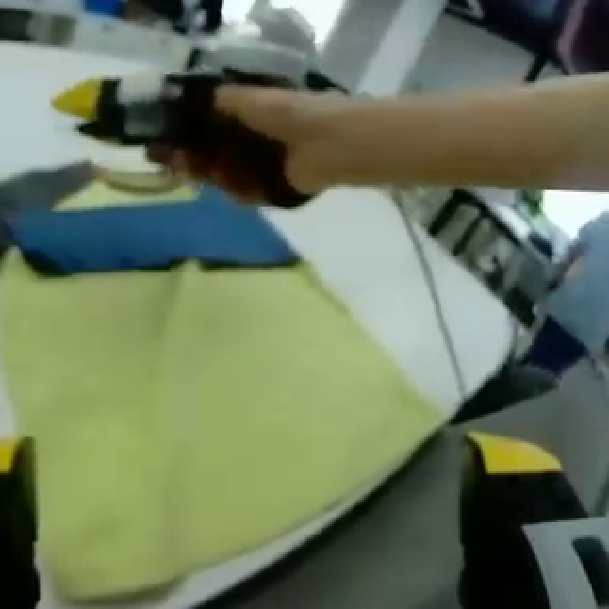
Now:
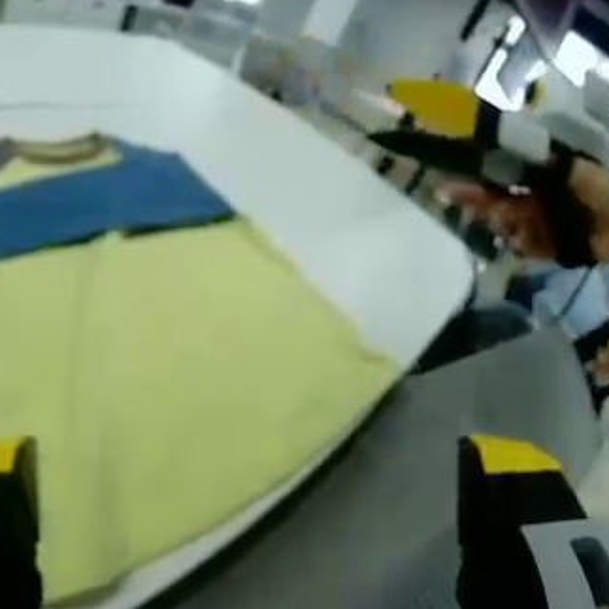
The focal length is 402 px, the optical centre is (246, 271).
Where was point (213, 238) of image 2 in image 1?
[280, 280]
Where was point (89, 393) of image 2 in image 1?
[162, 407]
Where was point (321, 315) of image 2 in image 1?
[374, 362]
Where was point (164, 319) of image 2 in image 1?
[234, 350]
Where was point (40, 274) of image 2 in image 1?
[120, 293]
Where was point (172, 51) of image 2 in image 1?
hidden
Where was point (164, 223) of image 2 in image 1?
[236, 262]
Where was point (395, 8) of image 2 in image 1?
[451, 69]
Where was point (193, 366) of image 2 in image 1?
[258, 395]
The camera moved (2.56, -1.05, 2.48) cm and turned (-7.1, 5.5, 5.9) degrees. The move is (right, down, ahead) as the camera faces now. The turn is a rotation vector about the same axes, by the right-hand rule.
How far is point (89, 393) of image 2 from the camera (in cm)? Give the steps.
In image 1: (162, 407)
Lens distortion: too large to triangulate
Depth ≈ 22.5 cm
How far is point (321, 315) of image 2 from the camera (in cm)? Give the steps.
In image 1: (374, 362)
Lens distortion: too large to triangulate
Depth ≈ 37.5 cm
